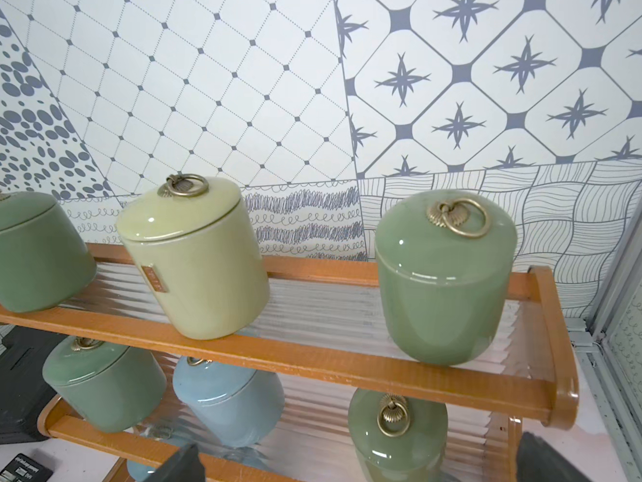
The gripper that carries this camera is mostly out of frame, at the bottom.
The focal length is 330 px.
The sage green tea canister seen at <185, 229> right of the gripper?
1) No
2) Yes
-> 1
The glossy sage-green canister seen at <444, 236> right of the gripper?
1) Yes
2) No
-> 1
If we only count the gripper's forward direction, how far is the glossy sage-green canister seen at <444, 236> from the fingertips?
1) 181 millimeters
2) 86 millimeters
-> 2
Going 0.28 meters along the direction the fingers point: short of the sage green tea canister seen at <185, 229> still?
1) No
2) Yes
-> 1
